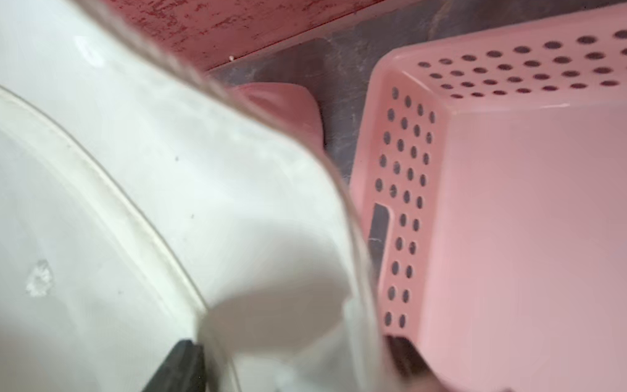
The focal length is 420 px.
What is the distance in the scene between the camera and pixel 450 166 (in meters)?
0.313

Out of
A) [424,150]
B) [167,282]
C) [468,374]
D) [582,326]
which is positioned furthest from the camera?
[424,150]

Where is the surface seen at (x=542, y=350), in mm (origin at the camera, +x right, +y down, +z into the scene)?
(127, 78, 258)

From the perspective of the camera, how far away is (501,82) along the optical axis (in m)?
0.264

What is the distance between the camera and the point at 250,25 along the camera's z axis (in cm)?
51.4

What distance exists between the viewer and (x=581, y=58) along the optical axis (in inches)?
8.70

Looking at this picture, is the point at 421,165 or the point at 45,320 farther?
the point at 421,165

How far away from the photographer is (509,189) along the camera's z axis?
0.926ft

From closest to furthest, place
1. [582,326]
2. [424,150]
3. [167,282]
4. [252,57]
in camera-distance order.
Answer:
[167,282]
[582,326]
[424,150]
[252,57]

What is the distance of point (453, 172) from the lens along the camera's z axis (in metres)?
0.310

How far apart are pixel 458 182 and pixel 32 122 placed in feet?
0.879

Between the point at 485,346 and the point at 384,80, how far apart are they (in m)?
0.165

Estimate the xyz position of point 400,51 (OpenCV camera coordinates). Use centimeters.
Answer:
(5.7, -8.9, 26.6)

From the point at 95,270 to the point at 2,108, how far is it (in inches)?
2.04

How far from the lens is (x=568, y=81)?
24.5cm

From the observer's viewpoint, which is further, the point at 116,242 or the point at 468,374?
the point at 468,374

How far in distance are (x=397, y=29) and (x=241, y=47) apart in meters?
0.275

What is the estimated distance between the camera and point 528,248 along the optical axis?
0.270 m

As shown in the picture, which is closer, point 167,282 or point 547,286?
point 167,282

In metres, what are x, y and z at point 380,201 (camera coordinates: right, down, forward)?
(0.043, 0.001, 0.277)

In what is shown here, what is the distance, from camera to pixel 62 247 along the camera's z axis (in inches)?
4.95

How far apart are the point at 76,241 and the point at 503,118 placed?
27.0 cm

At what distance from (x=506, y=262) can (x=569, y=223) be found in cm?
4.2
